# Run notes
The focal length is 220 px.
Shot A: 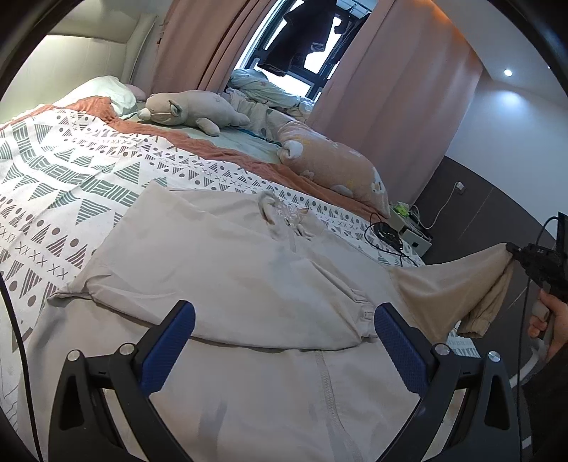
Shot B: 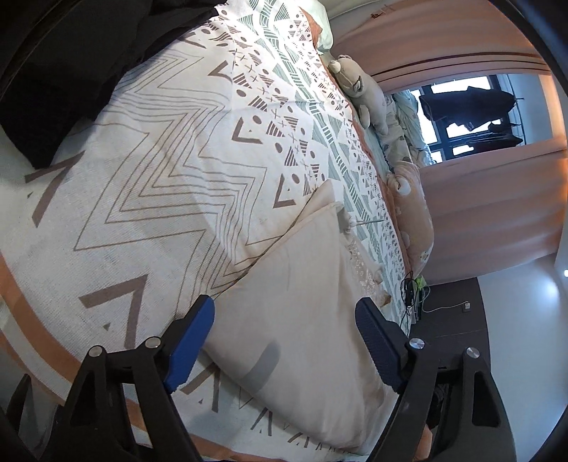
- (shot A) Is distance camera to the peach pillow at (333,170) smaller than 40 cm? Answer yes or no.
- No
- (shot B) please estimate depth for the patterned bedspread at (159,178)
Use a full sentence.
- The distance between the lens and the patterned bedspread at (159,178) is 11.3 cm.
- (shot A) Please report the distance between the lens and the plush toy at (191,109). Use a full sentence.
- The plush toy at (191,109) has a depth from the camera of 79.1 cm.
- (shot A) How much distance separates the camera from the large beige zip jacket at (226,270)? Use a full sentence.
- From the lens, the large beige zip jacket at (226,270) is about 30.0 cm away.
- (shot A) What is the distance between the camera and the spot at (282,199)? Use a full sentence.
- The spot at (282,199) has a depth from the camera of 60.7 cm.
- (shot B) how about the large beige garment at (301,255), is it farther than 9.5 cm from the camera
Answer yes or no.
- Yes
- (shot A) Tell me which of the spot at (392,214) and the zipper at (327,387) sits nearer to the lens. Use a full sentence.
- In the comparison between the spot at (392,214) and the zipper at (327,387), the closer to the camera is the zipper at (327,387).
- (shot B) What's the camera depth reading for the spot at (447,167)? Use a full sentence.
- From the lens, the spot at (447,167) is about 116.3 cm away.
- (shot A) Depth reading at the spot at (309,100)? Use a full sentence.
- The estimated depth of the spot at (309,100) from the camera is 148.0 cm.
